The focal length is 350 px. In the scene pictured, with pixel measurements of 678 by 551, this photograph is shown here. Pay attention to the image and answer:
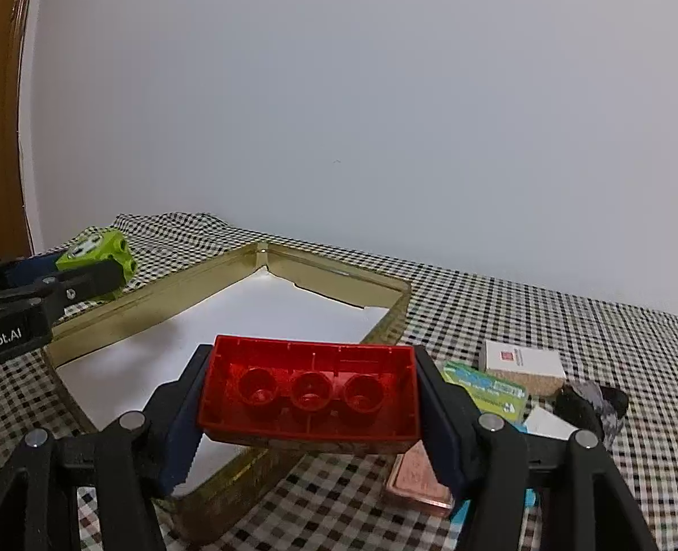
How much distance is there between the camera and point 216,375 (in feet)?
0.32

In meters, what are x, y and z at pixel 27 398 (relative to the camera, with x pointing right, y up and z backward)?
(-0.254, -0.109, -0.192)

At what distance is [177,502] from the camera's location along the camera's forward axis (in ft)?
0.36

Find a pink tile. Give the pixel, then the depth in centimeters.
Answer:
(419, 481), 16.7 centimeters

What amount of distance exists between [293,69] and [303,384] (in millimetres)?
521

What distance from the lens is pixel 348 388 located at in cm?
9.7

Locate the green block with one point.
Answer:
(94, 252)

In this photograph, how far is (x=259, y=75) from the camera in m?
0.50

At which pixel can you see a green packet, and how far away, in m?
[485,384], 0.224 m

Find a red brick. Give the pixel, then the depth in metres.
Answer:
(311,392), 0.100 metres

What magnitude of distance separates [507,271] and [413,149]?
0.725 feet

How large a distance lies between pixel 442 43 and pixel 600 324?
422mm

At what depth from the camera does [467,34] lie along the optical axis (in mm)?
362

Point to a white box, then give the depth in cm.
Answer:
(525, 361), 25.2 cm

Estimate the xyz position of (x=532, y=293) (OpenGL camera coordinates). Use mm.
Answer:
(272, -28, -441)

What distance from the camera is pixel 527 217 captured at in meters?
0.43

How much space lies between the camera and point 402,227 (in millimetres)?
515

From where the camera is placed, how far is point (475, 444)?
73 mm

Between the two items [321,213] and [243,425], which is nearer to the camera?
[243,425]

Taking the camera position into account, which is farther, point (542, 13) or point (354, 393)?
point (542, 13)

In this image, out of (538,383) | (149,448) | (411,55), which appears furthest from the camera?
(411,55)

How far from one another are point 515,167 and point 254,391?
0.45 metres
